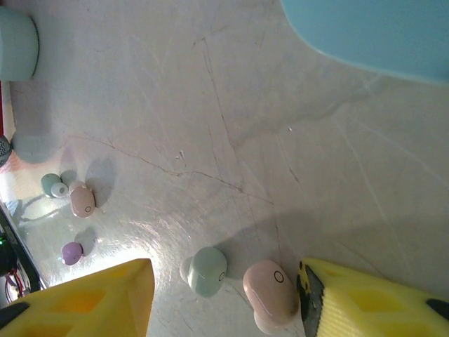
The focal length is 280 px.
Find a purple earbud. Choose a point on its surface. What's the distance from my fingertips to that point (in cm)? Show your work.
Where the fingertips would meet: pixel (225, 273), depth ~ 9.3 cm
Purple earbud: pixel (72, 250), depth ~ 23.0 cm
Ahead = object depth - fingertip depth = 23.0 - 9.3 = 13.7 cm
Right of the fingertips ~ -12.7 cm
Down from the fingertips ~ 3.3 cm
Distance = sqrt(ahead**2 + right**2 + down**2) = sqrt(13.7**2 + (-12.7)**2 + 3.3**2) = 19.0 cm
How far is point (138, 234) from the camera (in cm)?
16.4
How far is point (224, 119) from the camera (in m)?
0.103
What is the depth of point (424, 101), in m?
0.063
